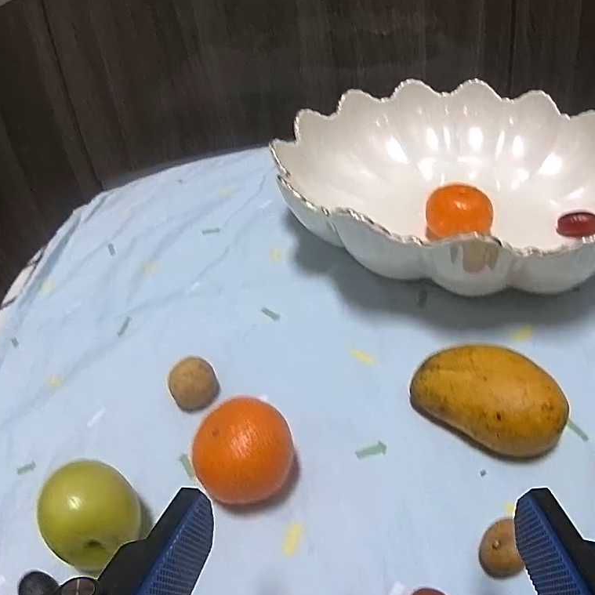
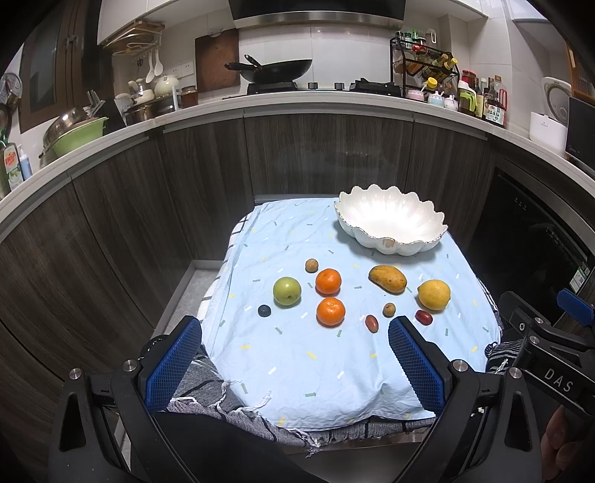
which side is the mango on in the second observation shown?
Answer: right
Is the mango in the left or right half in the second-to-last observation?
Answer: right
